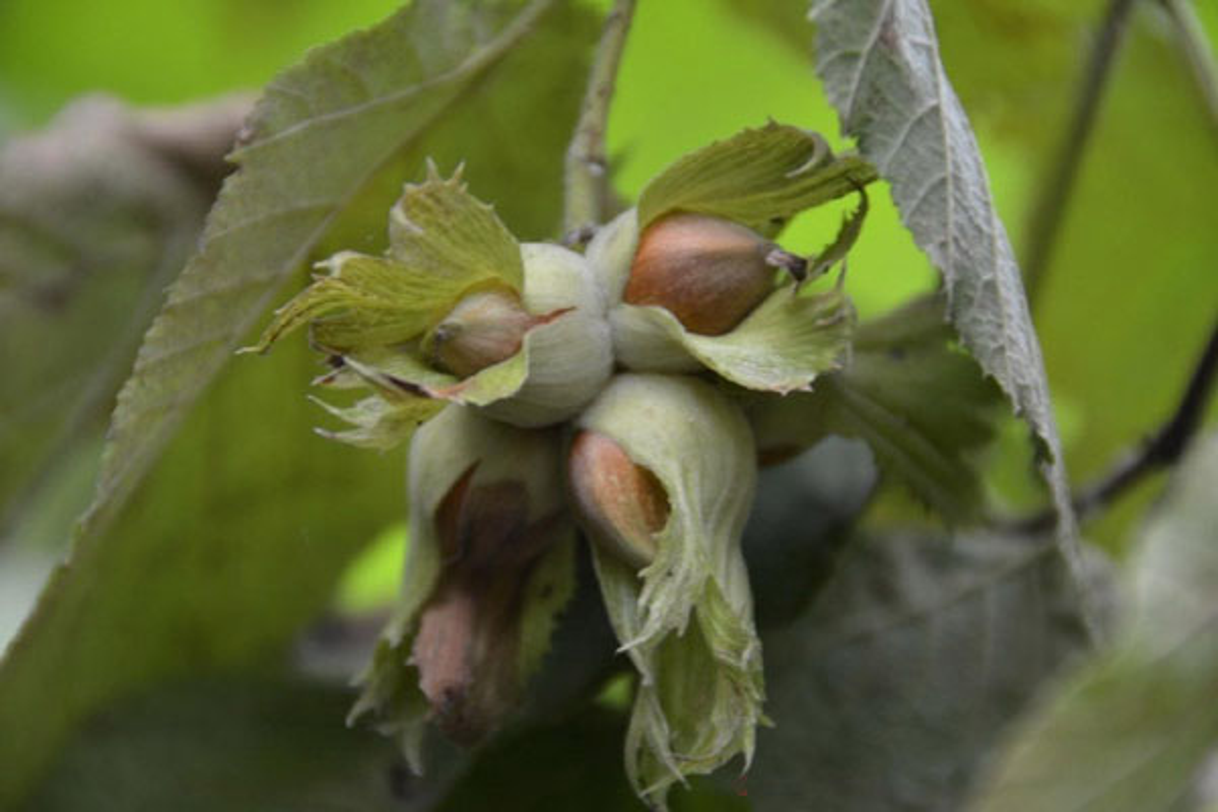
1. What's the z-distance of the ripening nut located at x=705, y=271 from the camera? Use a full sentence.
The distance between the lens and the ripening nut located at x=705, y=271 is 26.6 cm.
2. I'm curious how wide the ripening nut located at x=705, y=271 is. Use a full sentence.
The real-world width of the ripening nut located at x=705, y=271 is close to 1.2 cm.
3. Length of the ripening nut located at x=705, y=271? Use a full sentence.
The overall length of the ripening nut located at x=705, y=271 works out to 1.8 cm.
